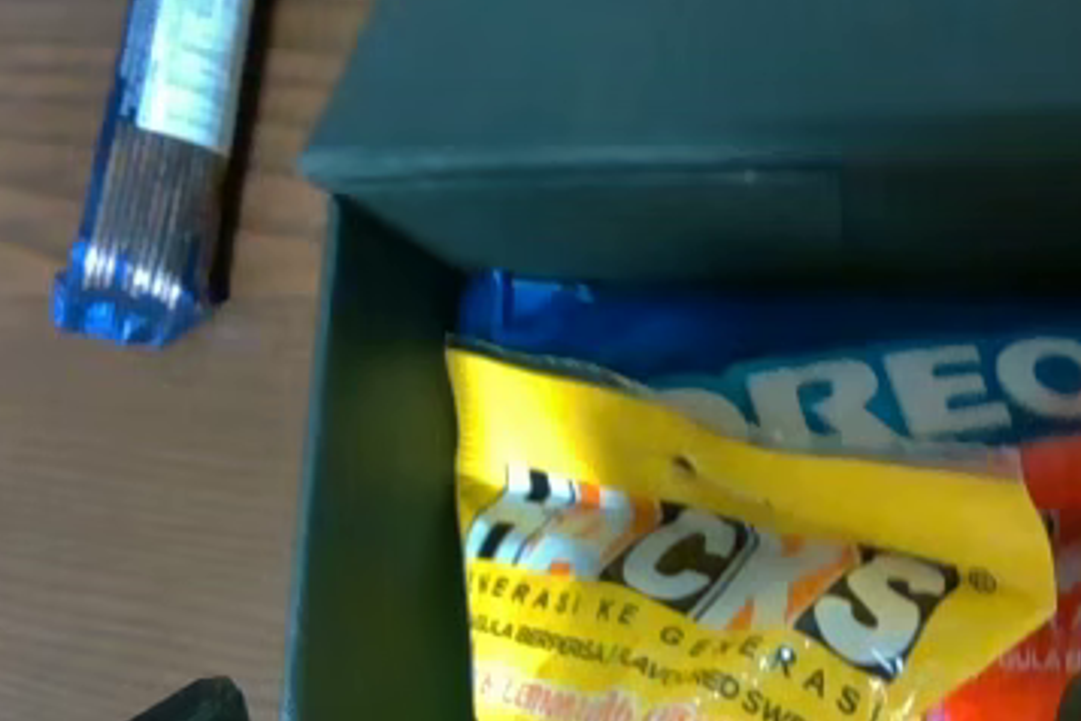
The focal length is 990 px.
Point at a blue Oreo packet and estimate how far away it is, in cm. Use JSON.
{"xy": [867, 371], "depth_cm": 15.8}
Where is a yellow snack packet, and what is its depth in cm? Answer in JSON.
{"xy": [740, 598], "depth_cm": 14.6}
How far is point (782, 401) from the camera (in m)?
0.162
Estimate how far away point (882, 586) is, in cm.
13.5
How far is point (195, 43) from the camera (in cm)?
22.7
